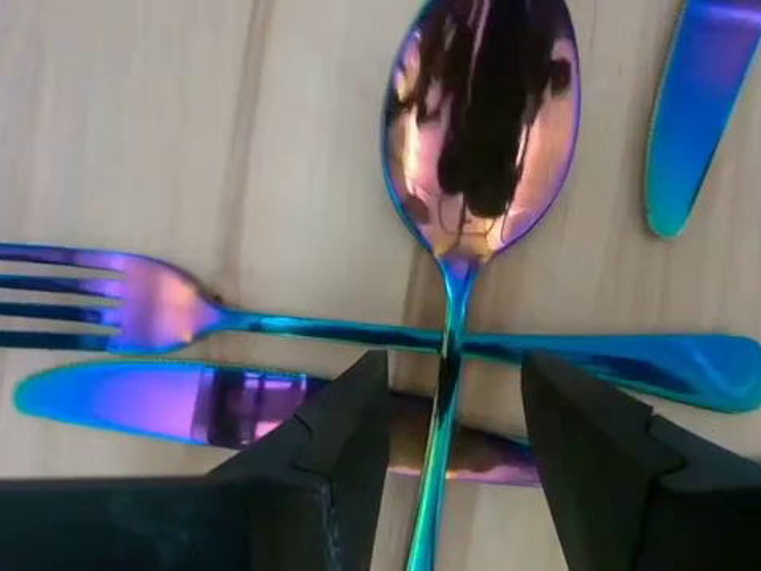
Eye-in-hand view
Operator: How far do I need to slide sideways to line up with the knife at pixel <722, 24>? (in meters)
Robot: 0.065 right
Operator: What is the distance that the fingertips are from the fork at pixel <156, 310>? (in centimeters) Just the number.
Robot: 7.7
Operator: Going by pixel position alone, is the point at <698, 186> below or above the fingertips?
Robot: above
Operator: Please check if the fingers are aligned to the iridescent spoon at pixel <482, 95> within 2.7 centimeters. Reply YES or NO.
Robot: NO
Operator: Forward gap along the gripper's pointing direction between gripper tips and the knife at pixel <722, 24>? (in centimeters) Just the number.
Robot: 4.2
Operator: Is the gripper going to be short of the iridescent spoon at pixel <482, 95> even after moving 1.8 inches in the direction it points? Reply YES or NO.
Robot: NO
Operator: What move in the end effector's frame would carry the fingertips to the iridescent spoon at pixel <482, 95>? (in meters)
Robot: 0.006 right, 0.057 up and 0.025 forward
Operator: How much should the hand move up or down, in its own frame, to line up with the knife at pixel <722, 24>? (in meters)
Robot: 0.074 up
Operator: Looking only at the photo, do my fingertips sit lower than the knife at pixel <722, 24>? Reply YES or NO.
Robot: YES
